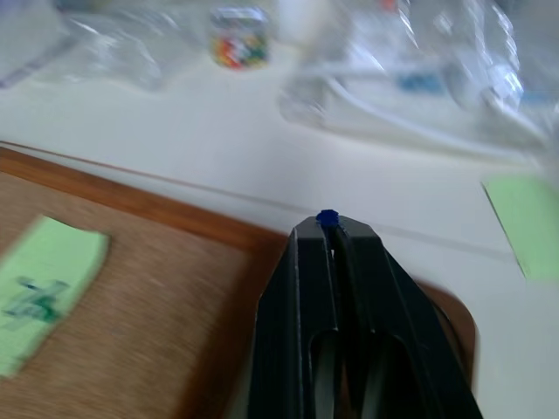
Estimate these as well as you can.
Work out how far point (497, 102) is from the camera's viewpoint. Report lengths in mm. about 237 mm
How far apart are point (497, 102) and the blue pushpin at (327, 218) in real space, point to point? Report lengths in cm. about 21.6 cm
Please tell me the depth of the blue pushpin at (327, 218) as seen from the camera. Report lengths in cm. about 9.1 cm
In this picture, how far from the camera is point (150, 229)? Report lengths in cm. about 20.9 cm
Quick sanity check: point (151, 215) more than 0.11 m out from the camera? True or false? true
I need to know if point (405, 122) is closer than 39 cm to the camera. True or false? true
